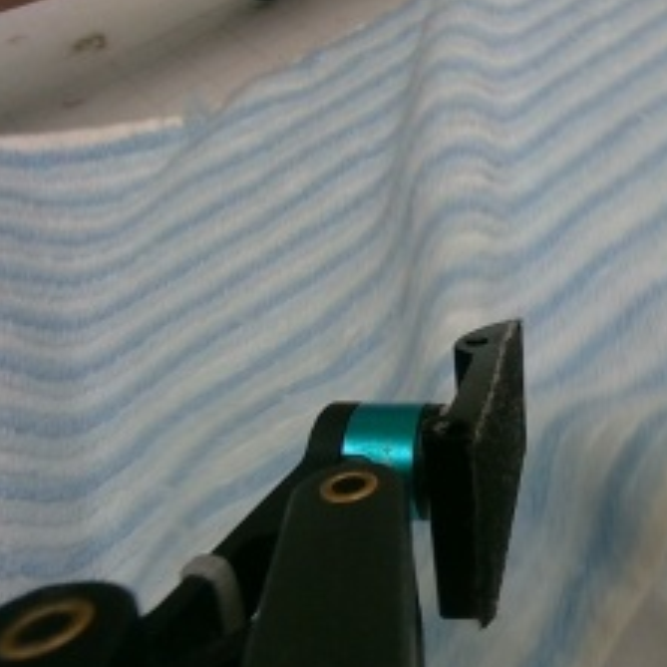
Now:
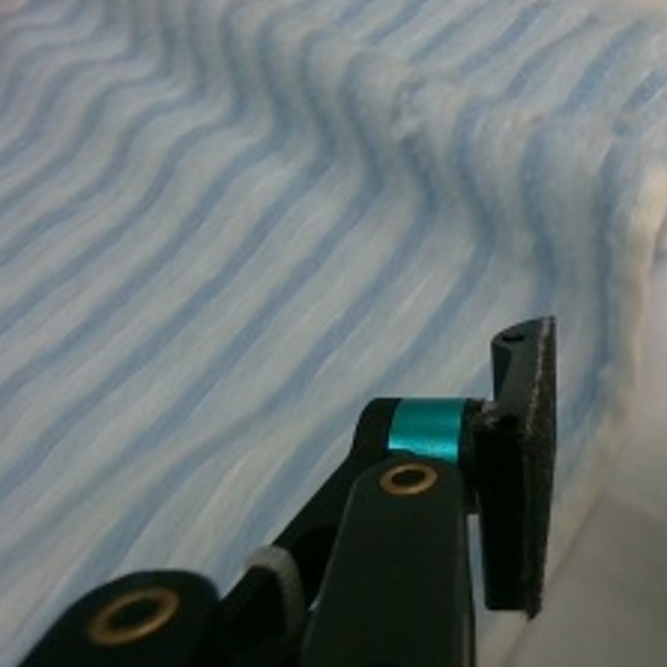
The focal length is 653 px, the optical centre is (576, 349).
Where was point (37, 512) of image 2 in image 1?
[550, 195]
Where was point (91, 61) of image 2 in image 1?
out of view
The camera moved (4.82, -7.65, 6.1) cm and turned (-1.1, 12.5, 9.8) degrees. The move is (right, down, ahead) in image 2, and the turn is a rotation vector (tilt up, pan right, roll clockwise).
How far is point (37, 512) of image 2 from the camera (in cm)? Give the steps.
Same point in image 1: (550, 195)
Lens distortion: small
With the camera's turn undone = (550, 195) rotated by (1.1, -12.5, -9.8) degrees = (375, 195)
Disparity in x = 375 - 37 = 338 px
Pixels from centre = 375 - 576 = -201 px
Depth = (focal length × move right - pixels from centre × move ahead) / disparity = (653 × 4.82 - (-201) × 6.1) / 338 = (3147.46 - (-1226.1)) / 338 = 4373.56 / 338 = 12.9 cm
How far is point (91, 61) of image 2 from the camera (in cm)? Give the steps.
Same point in image 1: out of view, so can't triangulate
Depth ≈ 21.2 cm
